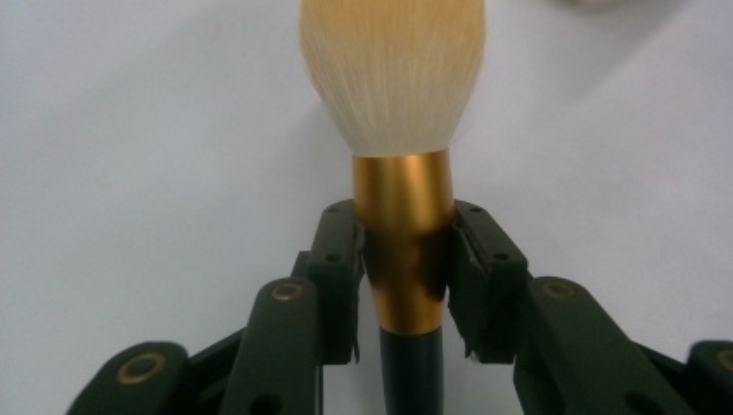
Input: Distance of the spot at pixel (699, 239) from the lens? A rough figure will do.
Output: 146 millimeters
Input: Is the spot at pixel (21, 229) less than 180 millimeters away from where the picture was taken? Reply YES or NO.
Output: YES
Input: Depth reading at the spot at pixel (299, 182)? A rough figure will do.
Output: 136 millimeters
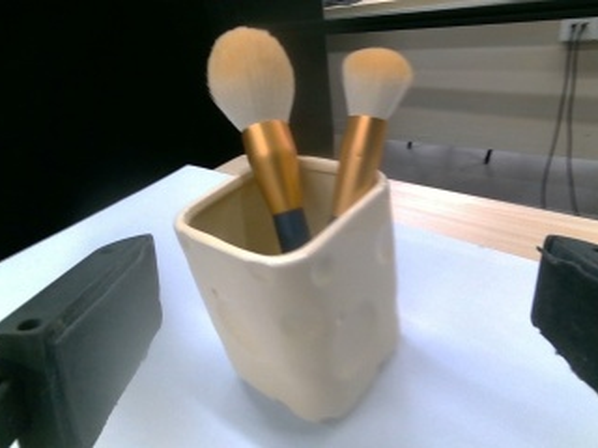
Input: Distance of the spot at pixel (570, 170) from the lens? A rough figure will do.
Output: 1396 millimeters
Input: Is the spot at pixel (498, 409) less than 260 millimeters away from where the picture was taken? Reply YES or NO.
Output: YES
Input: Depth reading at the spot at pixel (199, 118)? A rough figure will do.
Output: 1291 millimeters
